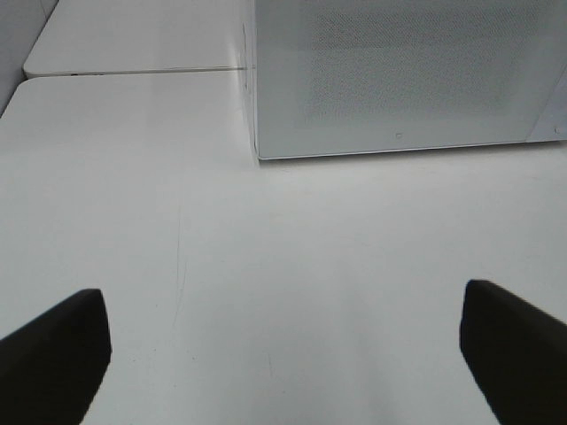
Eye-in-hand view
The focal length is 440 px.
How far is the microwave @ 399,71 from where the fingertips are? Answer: The straight-line distance between the gripper tips and the microwave @ 399,71 is 36.8 cm.
